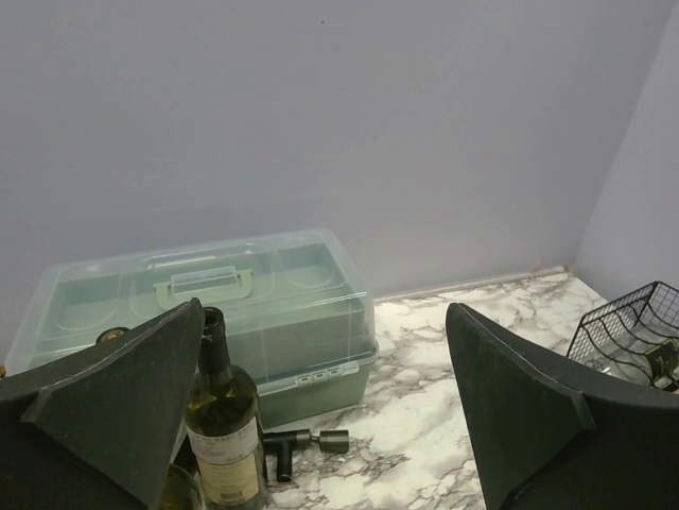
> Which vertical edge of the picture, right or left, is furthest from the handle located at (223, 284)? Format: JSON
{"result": "right"}
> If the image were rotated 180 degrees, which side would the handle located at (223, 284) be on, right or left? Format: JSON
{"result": "right"}
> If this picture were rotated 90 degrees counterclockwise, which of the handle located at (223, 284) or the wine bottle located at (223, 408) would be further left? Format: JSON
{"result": "the handle"}
